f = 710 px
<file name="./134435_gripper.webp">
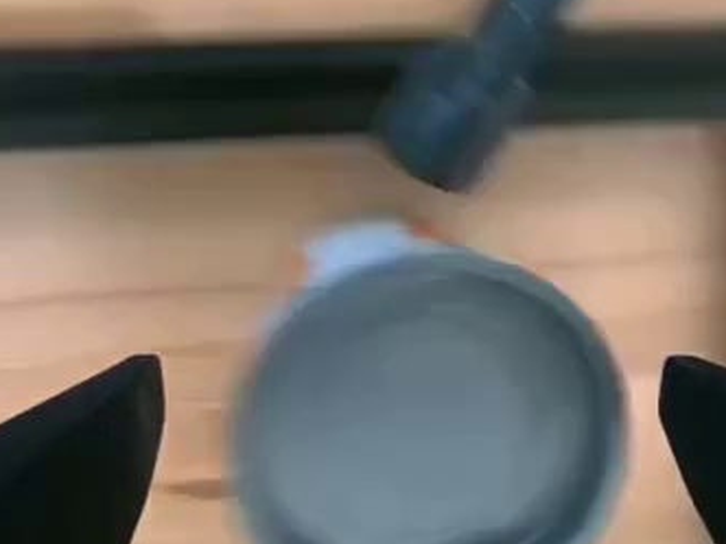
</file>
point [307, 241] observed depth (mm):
167
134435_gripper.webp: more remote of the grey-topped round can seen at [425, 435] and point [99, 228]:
point [99, 228]
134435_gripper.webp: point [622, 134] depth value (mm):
170
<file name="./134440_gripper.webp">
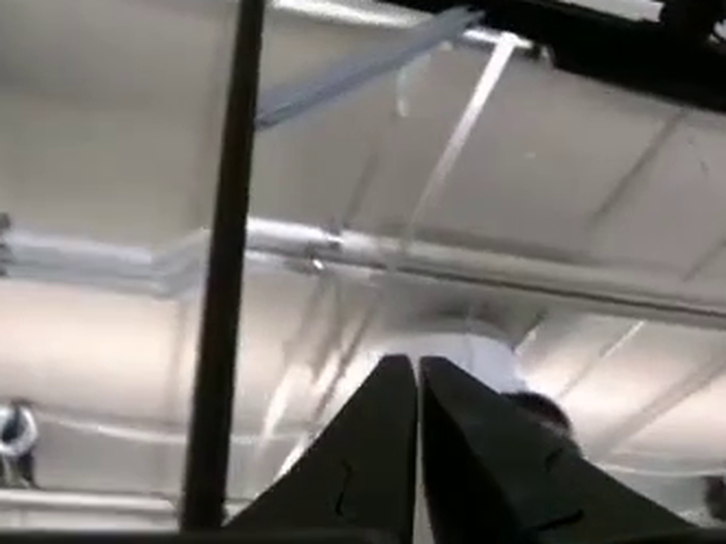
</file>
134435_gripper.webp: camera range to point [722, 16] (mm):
156
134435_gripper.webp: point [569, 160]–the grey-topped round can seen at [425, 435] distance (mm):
79
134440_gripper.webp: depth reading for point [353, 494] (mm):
65
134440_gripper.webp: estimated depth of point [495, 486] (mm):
70
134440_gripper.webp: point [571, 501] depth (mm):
64
